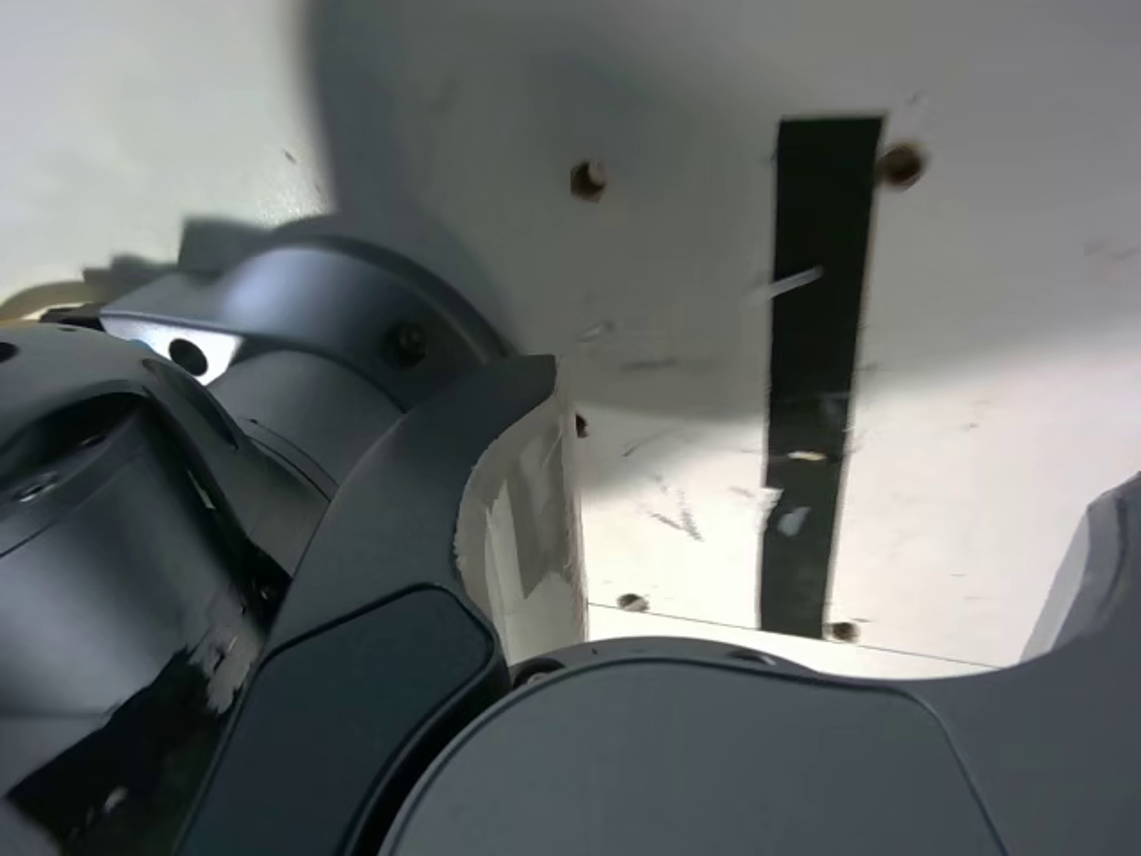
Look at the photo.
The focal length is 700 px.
Prompt: Determine the physical width of the narrow black strip. Give it in cm.
Response: 1.9

Prompt: What's the camera's distance to the narrow black strip? Give it in cm.
Response: 16.4

